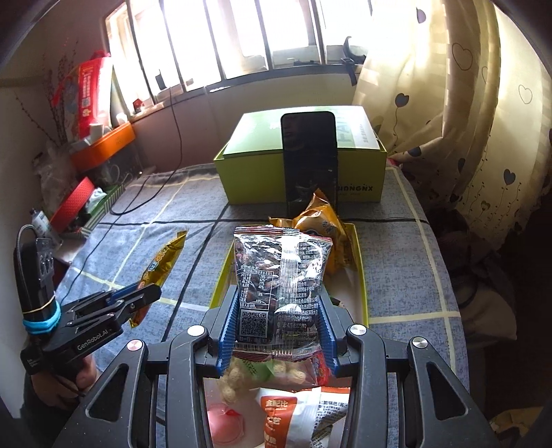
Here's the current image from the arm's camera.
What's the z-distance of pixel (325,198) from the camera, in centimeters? 24.6
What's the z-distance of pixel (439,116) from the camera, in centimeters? 29.9
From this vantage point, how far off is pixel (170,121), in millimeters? 558
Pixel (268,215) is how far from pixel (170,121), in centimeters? 52.2
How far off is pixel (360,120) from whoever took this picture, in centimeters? 30.5
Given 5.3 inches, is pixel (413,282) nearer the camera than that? No
